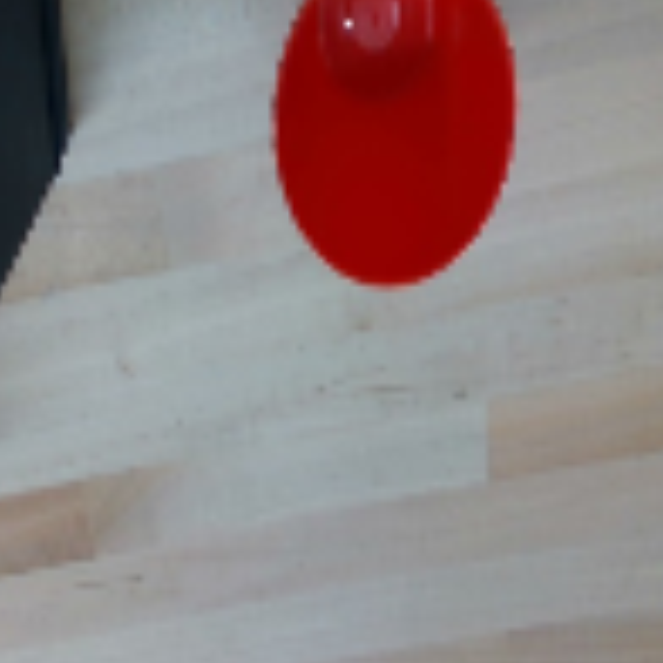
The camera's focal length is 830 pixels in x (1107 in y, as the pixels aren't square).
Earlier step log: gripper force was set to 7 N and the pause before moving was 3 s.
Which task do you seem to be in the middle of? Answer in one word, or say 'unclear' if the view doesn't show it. Unclear
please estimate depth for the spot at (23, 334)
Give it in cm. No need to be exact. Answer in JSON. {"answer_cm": 38}
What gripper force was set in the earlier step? 7 N
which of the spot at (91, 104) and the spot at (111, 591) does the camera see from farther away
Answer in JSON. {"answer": "spot at (111, 591)"}
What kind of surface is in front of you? It is a pale wooden surface made of joined strips.
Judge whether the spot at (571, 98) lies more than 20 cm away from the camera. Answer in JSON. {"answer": true}
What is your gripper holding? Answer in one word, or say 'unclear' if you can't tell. Unclear
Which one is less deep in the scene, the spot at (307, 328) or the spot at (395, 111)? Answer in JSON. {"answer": "spot at (395, 111)"}
